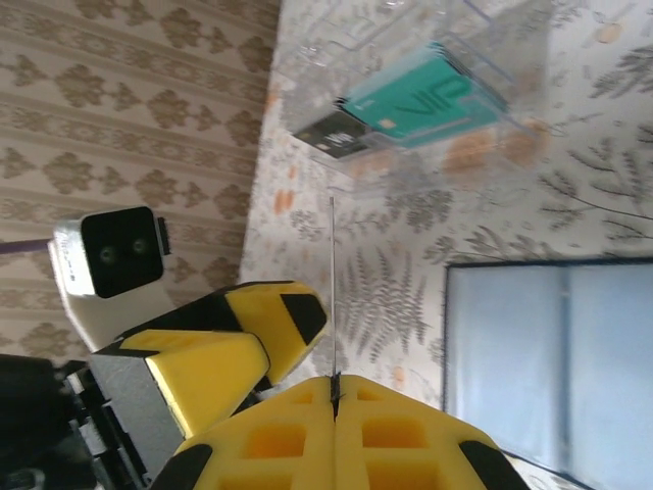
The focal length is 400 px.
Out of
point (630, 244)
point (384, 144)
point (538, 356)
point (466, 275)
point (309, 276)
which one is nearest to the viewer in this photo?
point (630, 244)

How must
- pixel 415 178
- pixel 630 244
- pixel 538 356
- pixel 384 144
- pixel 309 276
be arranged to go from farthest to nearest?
pixel 309 276, pixel 415 178, pixel 384 144, pixel 538 356, pixel 630 244

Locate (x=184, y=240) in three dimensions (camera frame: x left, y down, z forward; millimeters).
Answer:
(267, -8, 730)

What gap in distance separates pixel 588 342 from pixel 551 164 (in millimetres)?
94

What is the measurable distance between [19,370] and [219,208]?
1.831 feet

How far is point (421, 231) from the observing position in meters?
0.301

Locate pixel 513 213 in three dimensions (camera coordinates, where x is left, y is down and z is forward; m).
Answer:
(-0.107, -0.018, 0.231)

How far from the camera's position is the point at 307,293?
19.1cm

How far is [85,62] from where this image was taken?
631 mm

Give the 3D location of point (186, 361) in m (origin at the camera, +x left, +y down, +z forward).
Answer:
(0.051, 0.042, 0.142)

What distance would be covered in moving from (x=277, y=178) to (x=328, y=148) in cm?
26.8

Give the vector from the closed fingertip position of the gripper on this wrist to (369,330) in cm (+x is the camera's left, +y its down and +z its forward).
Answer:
(-3.4, 3.8, 25.3)

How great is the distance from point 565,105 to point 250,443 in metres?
0.227

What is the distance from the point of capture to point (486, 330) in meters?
0.226

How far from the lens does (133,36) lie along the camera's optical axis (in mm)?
656

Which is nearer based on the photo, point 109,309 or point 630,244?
point 630,244

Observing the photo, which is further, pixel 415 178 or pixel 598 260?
pixel 415 178

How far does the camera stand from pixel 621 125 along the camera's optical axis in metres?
0.185

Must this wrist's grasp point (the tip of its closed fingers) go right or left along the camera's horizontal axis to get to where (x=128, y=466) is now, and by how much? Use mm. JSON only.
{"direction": "left", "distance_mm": 88}

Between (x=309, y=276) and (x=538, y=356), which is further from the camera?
(x=309, y=276)

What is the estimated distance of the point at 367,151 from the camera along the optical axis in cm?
32.0

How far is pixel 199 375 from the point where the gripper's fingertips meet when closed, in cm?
6.9

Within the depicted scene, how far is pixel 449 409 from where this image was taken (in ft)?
0.795

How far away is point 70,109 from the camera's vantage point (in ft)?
2.065

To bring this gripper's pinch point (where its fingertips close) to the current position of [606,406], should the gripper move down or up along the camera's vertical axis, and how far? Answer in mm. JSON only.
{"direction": "down", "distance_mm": 33}

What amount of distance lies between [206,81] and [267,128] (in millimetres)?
157

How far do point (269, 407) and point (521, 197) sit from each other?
8.04 inches
